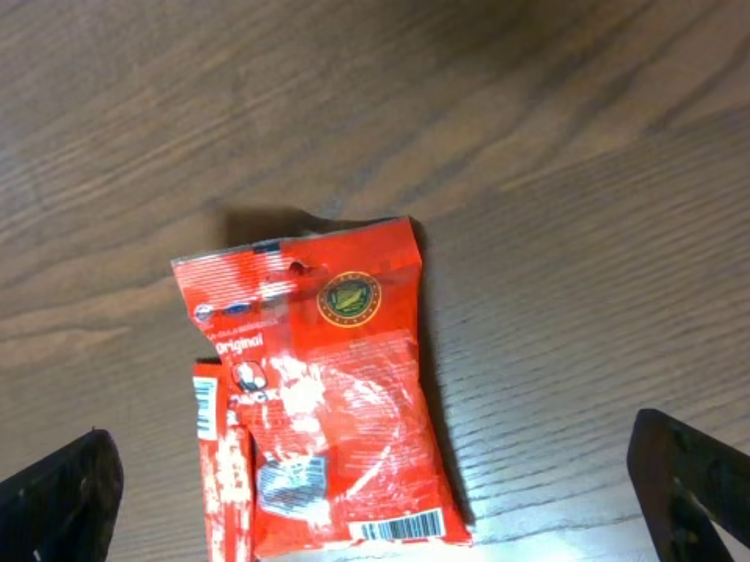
If we only count the gripper's forward direction, how far is the red pouch seen at (225, 437) from the fingertips in cm? Just the number.
13.8
Q: lateral offset of the red pouch seen at (225, 437) from the end effector's fingertips. I need it in cm. Just the number. Positive means right.
-7.3
